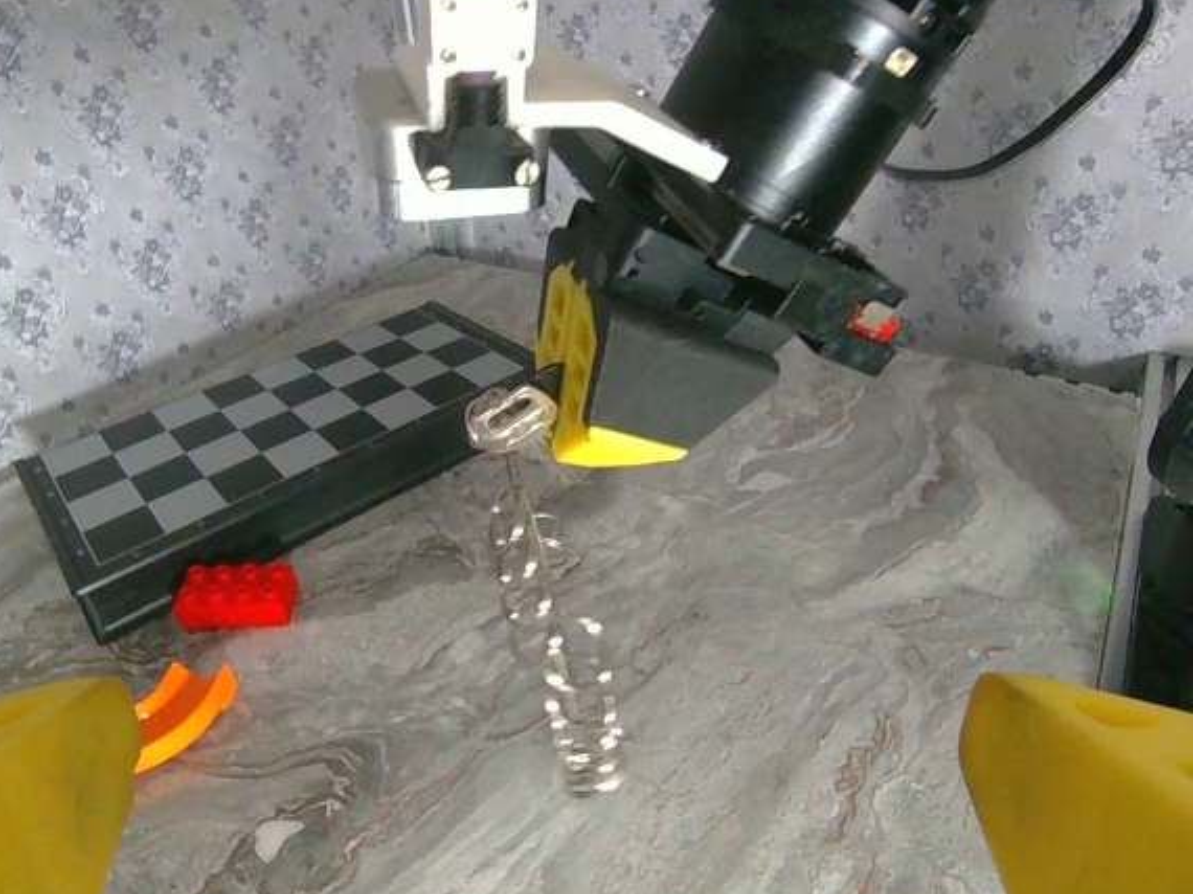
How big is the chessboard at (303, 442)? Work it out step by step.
Actual size ≈ 35.1 cm
Edge pixels: (57, 554), (518, 346)
Size in pixels = sqrt((518 - 57)^2 + (554 - 346)^2) = 506 px
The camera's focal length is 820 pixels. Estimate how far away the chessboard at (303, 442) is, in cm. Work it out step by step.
Depth = focal length * actual size / size in pixels = 820 * 35.1 / 506 = 56.9 cm
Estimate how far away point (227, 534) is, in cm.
50.1
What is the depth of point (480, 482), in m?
0.580
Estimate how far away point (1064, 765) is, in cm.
7.6
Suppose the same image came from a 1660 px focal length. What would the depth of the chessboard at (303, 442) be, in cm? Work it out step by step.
Depth = focal length * actual size / size in pixels = 1660 * 35.1 / 506 = 115.2 cm
